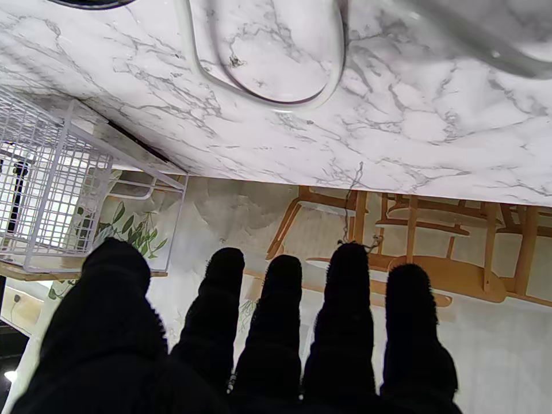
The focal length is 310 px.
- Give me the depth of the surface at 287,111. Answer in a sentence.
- The surface at 287,111 has a depth from the camera of 23.8 cm.
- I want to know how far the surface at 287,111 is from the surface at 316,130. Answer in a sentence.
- The 3D distance between the surface at 287,111 and the surface at 316,130 comes to 4.9 cm.
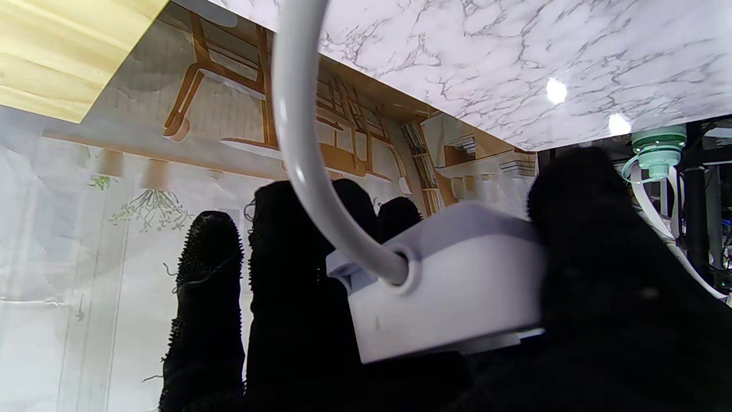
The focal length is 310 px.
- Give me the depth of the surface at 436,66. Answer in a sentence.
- The surface at 436,66 has a depth from the camera of 47.4 cm.
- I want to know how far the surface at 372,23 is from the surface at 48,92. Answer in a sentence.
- The 3D distance between the surface at 372,23 and the surface at 48,92 comes to 33.0 cm.
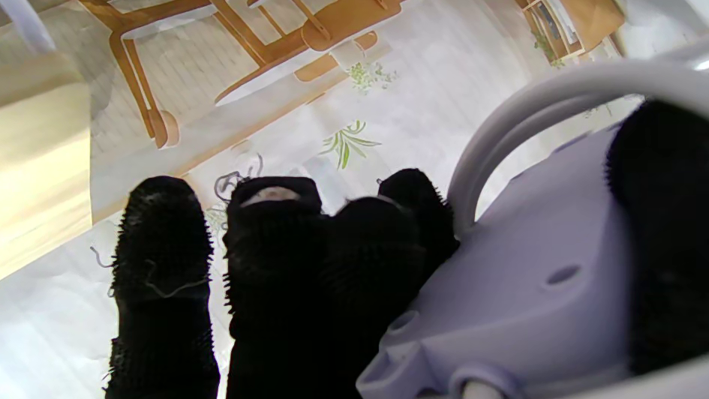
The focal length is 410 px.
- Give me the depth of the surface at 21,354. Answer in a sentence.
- The surface at 21,354 has a depth from the camera of 43.1 cm.
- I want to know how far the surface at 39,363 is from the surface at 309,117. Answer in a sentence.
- The 3D distance between the surface at 39,363 and the surface at 309,117 comes to 41.2 cm.
